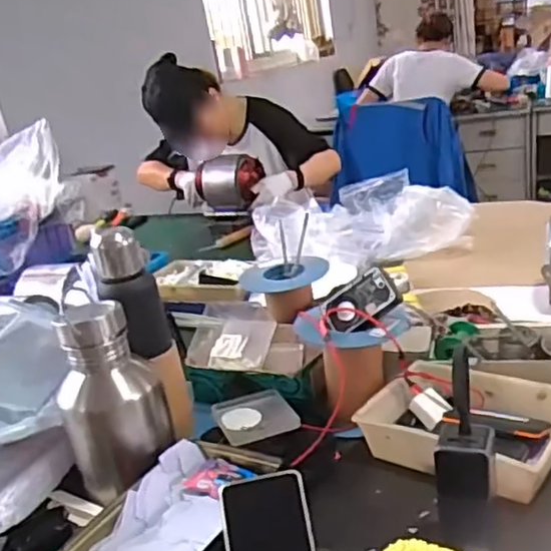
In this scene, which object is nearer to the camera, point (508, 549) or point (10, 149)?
point (508, 549)

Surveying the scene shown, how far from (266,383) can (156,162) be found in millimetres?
1380

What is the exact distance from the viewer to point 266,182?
192.9cm

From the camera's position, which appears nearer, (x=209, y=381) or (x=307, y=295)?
(x=209, y=381)

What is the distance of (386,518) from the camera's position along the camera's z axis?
72.6 cm

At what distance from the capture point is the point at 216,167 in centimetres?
195.2

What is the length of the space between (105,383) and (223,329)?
0.269m

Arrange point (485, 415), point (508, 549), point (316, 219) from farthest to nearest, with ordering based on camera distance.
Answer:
point (316, 219) → point (485, 415) → point (508, 549)

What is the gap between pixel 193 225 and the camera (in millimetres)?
1955

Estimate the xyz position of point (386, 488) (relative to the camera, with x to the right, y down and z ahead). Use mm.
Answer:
(134, 259, 770)

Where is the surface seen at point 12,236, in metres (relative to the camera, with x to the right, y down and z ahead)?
(-0.557, -0.076, 1.493)

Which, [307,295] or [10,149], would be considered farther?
[10,149]

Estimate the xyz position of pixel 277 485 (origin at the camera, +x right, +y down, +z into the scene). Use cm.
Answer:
(0.2, 21.2, 65.2)

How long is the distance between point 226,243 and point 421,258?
1.820 feet

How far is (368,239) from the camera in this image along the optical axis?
147.6 cm

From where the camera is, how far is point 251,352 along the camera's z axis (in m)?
0.978

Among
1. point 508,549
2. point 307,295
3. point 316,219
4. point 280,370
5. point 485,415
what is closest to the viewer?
point 508,549

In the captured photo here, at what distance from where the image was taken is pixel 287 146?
84.30 inches

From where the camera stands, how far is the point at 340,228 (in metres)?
1.623

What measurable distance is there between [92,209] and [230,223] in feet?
2.285

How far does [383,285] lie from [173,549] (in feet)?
1.373

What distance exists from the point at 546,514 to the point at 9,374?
2.250 feet

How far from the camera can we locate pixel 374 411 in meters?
0.848
